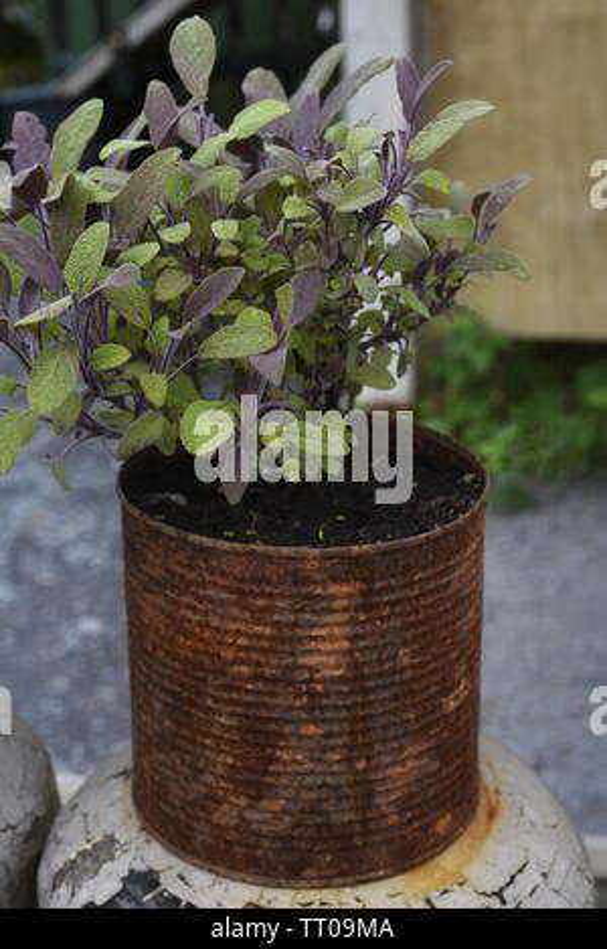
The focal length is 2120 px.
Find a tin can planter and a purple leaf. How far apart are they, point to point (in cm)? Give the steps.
Tin can planter: pixel (304, 695), depth ≈ 94.4 cm
Purple leaf: pixel (209, 298), depth ≈ 91.8 cm
Difference in the image plane ≈ 18.0 cm
Depth difference = 94.4 - 91.8 = 2.6 cm
Straight-line distance = √(difference in the image plane² + depth difference²) = √(18.0² + 2.6²) = 18.2 cm
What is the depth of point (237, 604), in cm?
93.5
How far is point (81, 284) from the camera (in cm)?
88.9
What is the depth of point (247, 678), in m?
0.947
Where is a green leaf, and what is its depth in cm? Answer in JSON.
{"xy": [144, 191], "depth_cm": 91.0}
